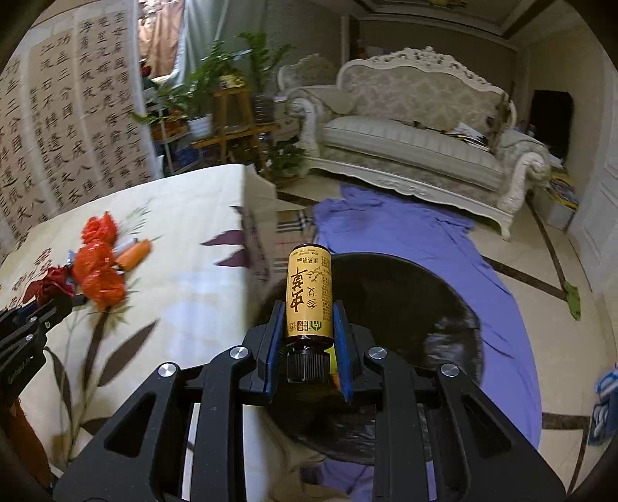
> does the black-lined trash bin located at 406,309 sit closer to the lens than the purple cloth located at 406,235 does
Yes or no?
yes
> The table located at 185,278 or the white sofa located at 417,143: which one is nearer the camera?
table
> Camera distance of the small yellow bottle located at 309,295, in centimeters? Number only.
11.0
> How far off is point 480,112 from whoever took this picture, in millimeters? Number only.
1313
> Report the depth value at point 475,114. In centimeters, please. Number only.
134.0
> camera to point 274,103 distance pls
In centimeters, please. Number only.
128.8
